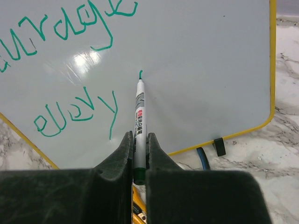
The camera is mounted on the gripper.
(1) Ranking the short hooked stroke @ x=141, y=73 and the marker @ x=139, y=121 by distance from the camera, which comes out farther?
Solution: the short hooked stroke
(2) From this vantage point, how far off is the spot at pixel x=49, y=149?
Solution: 27.6 cm
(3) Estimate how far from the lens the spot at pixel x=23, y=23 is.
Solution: 18.1 cm
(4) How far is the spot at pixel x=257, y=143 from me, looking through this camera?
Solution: 28.1 cm
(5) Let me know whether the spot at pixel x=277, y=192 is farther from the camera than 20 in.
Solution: no
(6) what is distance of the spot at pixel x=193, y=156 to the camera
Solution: 30.2 cm
